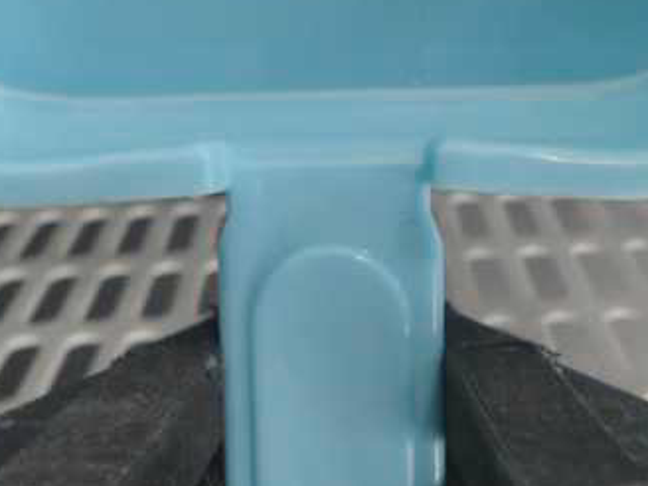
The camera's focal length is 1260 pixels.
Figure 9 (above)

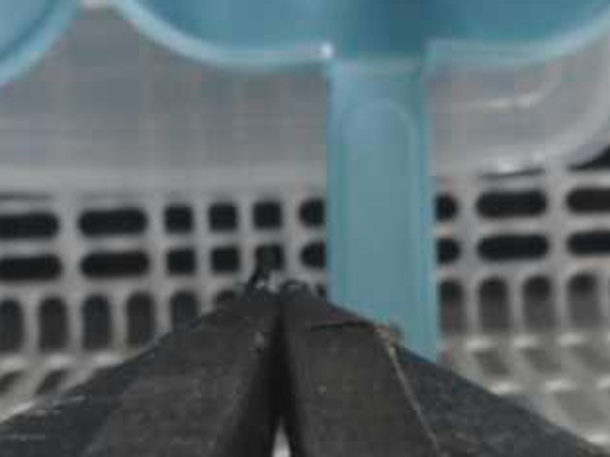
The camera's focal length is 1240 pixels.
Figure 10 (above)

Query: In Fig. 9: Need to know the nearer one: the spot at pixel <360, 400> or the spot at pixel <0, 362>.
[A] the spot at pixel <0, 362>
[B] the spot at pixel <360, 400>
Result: [B] the spot at pixel <360, 400>
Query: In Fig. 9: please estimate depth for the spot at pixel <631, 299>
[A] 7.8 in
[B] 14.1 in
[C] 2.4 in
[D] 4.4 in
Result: [B] 14.1 in
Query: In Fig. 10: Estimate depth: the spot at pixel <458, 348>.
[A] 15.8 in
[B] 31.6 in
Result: [A] 15.8 in
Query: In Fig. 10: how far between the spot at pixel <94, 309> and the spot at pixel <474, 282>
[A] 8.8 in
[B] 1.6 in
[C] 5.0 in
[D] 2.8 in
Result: [C] 5.0 in
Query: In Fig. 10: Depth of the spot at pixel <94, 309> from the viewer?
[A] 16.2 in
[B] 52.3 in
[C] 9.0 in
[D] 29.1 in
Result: [A] 16.2 in
